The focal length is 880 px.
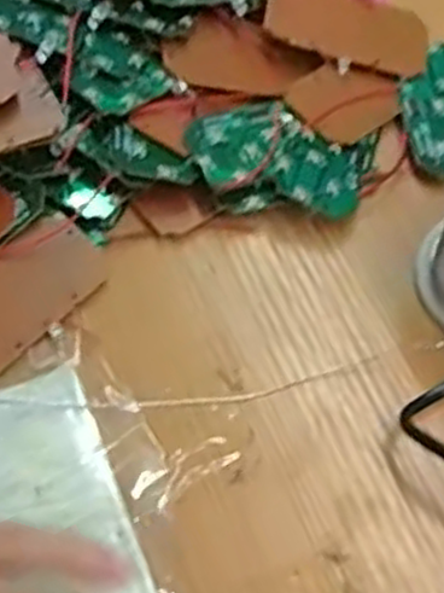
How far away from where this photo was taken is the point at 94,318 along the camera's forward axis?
0.350 meters

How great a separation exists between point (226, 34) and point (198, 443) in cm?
18.8

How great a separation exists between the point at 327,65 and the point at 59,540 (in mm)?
251

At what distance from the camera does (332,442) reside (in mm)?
328

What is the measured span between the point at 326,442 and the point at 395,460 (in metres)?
0.031

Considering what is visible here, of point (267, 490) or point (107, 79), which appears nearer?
point (267, 490)

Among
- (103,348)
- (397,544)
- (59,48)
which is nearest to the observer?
(397,544)

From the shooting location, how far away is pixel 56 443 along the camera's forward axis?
1.040ft

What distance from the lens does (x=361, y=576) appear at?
302 mm

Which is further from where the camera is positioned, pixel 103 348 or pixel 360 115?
pixel 360 115

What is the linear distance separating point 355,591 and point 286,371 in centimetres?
8.8

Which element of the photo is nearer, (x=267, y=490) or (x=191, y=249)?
(x=267, y=490)

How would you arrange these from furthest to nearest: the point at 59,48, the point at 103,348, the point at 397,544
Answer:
the point at 59,48
the point at 103,348
the point at 397,544

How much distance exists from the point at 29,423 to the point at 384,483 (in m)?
0.133

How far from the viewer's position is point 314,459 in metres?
0.324

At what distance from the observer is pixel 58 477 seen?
0.310m

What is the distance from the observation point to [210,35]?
405mm

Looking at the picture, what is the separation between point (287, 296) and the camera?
361 mm

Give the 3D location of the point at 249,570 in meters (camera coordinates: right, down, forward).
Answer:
(0.010, 0.096, 0.301)

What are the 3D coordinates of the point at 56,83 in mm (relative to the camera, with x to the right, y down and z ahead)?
(-67, -84, 370)

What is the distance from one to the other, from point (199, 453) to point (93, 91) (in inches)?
6.18

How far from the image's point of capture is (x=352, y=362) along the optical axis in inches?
13.57

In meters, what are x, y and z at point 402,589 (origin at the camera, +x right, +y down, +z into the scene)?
(0.063, 0.103, 0.301)
